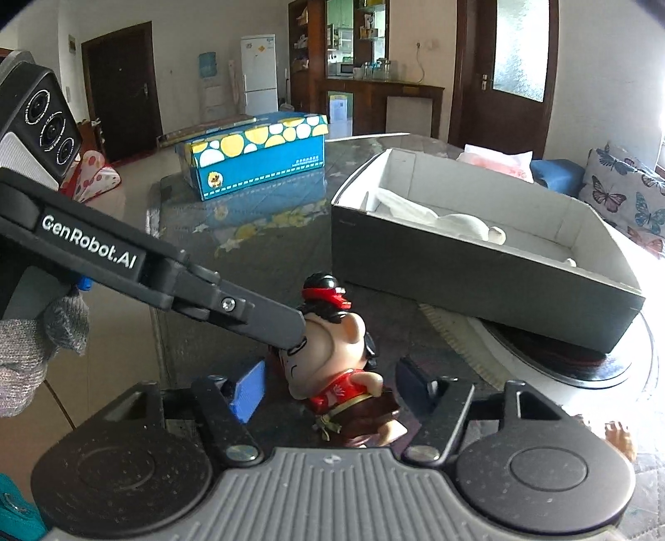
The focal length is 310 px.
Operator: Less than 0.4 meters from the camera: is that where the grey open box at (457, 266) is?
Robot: yes
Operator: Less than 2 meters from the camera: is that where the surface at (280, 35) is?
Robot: no
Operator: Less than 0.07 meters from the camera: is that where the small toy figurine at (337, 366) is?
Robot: no
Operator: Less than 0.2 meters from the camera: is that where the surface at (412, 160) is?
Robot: no
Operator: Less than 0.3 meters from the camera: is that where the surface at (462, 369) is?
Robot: yes
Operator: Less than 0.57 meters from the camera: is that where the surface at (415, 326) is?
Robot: yes
